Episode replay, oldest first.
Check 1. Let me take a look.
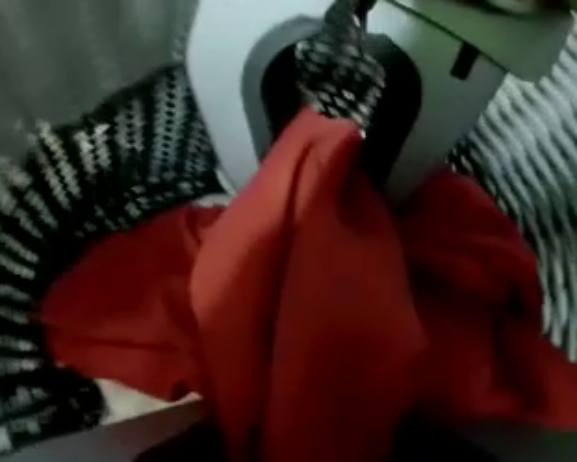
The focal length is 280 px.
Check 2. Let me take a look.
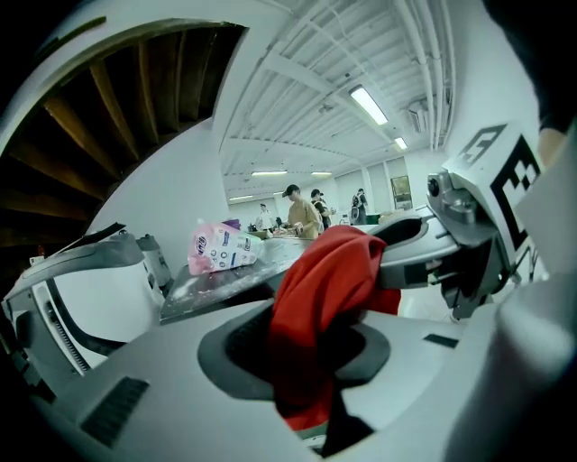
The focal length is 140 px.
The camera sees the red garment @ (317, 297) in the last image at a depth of 84 mm.
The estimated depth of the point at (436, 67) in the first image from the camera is 69 mm.
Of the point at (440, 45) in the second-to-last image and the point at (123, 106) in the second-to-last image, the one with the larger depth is the point at (123, 106) in the second-to-last image.
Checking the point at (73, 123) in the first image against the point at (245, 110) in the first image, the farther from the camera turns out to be the point at (73, 123) in the first image.
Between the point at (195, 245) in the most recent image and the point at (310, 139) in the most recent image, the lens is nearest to the point at (195, 245) in the most recent image.
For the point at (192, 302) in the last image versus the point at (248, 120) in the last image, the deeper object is the point at (248, 120) in the last image.
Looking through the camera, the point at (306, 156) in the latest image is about 3571 mm away.
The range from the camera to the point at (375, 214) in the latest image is 4096 mm.
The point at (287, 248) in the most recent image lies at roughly 567 mm from the camera.
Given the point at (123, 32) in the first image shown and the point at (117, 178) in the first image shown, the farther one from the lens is the point at (117, 178) in the first image shown.
